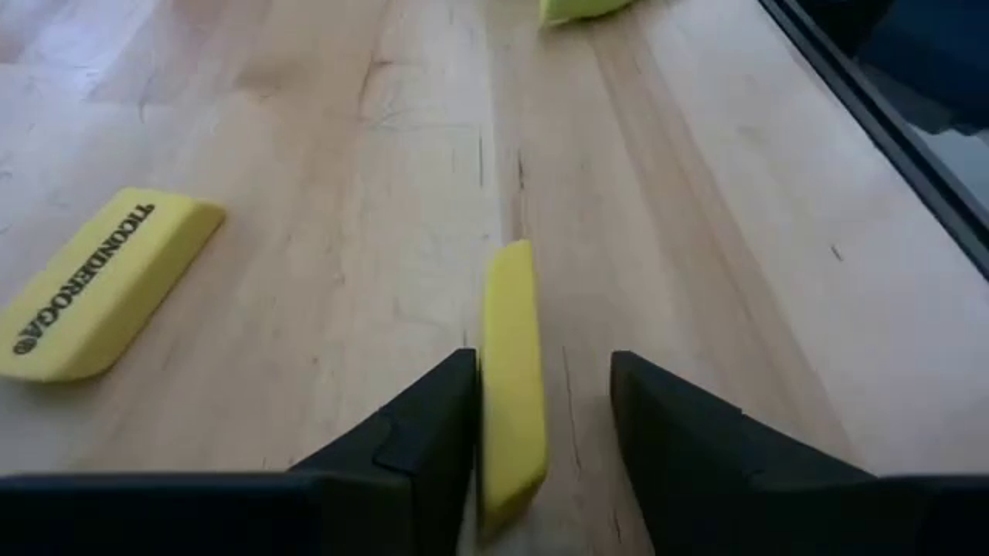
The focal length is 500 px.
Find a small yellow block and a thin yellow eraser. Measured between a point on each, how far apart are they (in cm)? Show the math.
Small yellow block: at (73, 318), depth ≈ 10.3 cm
Thin yellow eraser: at (513, 434), depth ≈ 8.5 cm
Offset across the image ≈ 9.3 cm
Depth offset = 10.3 − 8.5 = 1.8 cm
Total distance = √(offset across the image² + depth offset²) = √(9.3² + 1.8²) = 9.5 cm
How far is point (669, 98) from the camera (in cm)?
19.2
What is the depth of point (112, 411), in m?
0.101
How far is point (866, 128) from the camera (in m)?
0.189
